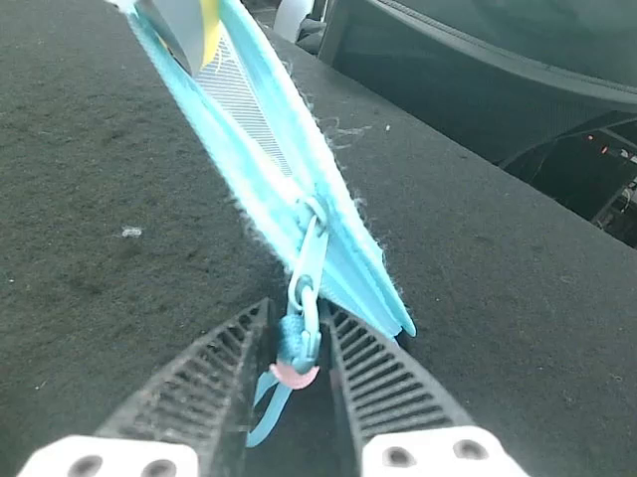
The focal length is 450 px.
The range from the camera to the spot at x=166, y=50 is 15.4 cm.
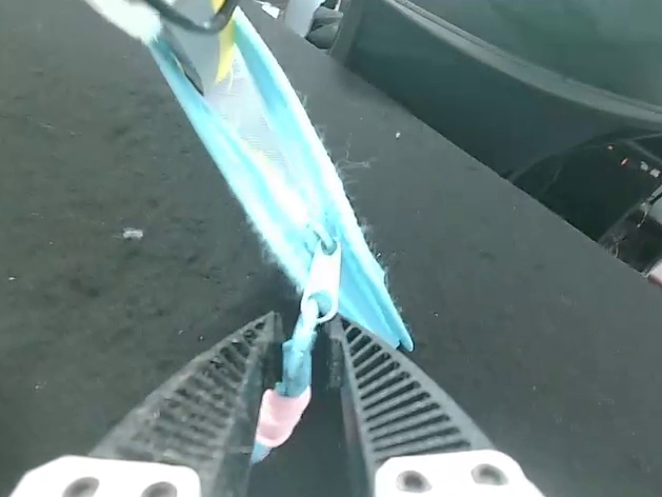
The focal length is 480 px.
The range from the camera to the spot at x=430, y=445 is 8.6 cm.
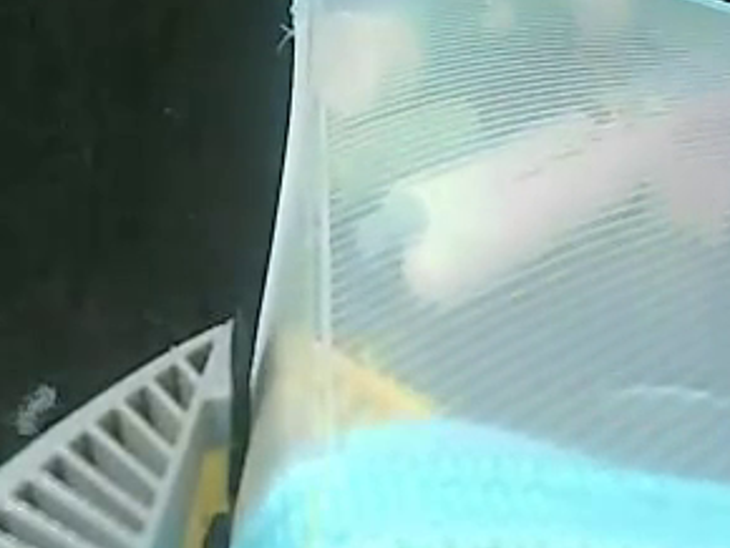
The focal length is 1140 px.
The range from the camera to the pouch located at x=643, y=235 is 22.2 cm.
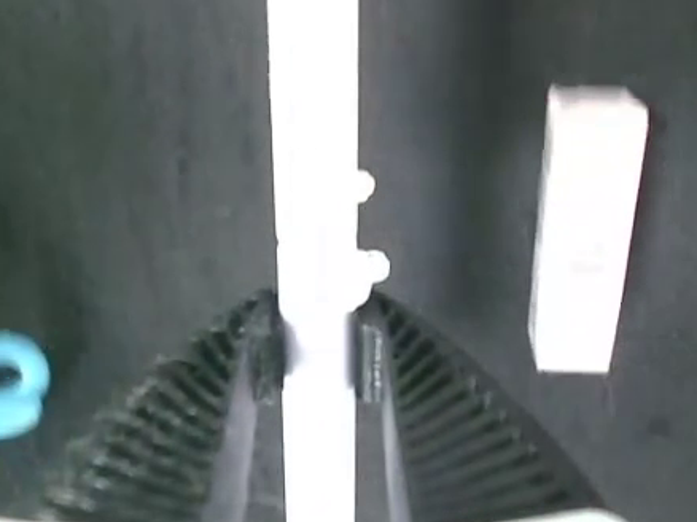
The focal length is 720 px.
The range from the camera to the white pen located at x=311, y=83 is 10.7 cm.
